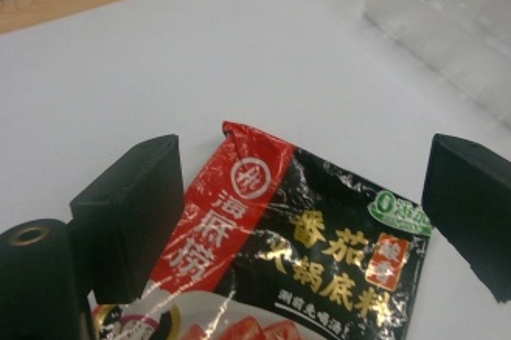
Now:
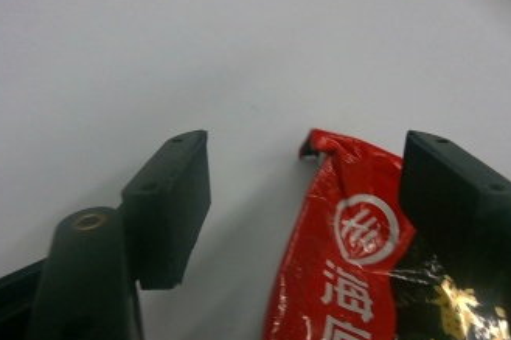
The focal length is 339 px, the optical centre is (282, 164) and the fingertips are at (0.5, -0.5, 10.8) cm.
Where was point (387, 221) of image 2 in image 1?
[265, 174]
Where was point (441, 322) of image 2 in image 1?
[294, 233]
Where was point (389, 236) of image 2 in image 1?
[265, 182]
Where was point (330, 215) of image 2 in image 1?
[229, 167]
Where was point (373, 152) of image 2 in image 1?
[256, 132]
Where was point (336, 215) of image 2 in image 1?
[233, 168]
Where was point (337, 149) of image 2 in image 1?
[233, 131]
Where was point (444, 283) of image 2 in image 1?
[304, 214]
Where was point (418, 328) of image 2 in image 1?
[274, 229]
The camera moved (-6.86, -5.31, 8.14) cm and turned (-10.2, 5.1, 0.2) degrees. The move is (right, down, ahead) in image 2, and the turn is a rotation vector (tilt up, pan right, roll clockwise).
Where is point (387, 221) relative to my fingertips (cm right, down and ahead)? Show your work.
Same point in image 1: (265, 174)
Lens distortion: small
With the camera's turn undone = (265, 174) rotated by (10.2, -5.1, -0.2) degrees = (234, 113)
Shift in x = 234 - 387 = -153 px
Pixels from centre = 234 - 282 = -48 px
Depth = (focal length * move right - pixels from centre * move ahead) / shift = (339 * (-6.86) - (-48) * 8.14) / (-153) = (-2325.54 - (-390.72)) / (-153) = -1934.82 / (-153) = 12.6 cm
Right of the camera = (x - centre x) * depth / focal length = (387 - 282) * 12.6 / 339 = 3.9 cm
Down from the camera = (y - centre y) * depth / focal length = (221 - 164) * 12.6 / 339 = 2.1 cm
From the fingertips = (right, down, depth) - fingertips = (3.9, 2.1, 12.6) - (0.5, -0.5, 10.8) = (3.4, 2.6, 1.8) cm
Between the fingers? no
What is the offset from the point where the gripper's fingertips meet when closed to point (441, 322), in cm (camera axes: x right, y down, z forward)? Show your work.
Same point in image 1: (294, 233)
Lens distortion: small
With the camera's turn undone = (294, 233) rotated by (10.2, -5.1, -0.2) degrees = (264, 172)
Shift in x = 264 - 441 = -177 px
Pixels from centre = 264 - 282 = -18 px
Depth = (focal length * move right - pixels from centre * move ahead) / shift = (339 * (-6.86) - (-18) * 8.14) / (-177) = (-2325.54 - (-146.52)) / (-177) = -2179.02 / (-177) = 12.3 cm
Right of the camera = (x - centre x) * depth / focal length = (441 - 282) * 12.3 / 339 = 5.8 cm
Down from the camera = (y - centre y) * depth / focal length = (322 - 164) * 12.3 / 339 = 5.7 cm
From the fingertips = (right, down, depth) - fingertips = (5.8, 5.7, 12.3) - (0.5, -0.5, 10.8) = (5.3, 6.2, 1.5) cm
Between the fingers? no
